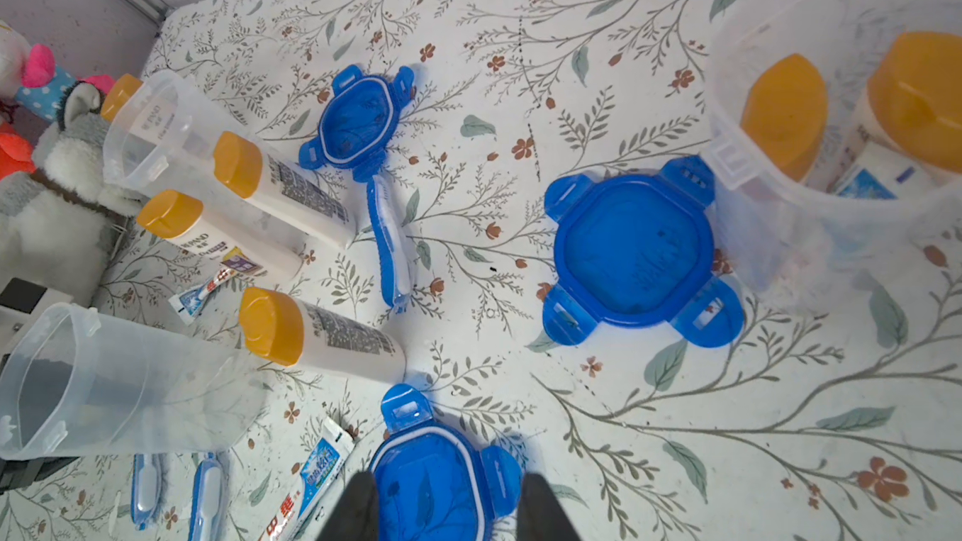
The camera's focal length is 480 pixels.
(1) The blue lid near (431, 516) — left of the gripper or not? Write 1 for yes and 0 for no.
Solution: 1
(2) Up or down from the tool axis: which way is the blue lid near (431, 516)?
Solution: The gripper should go down.
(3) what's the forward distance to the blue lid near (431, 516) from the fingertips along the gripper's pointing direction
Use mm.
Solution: About 120 mm along the axis.
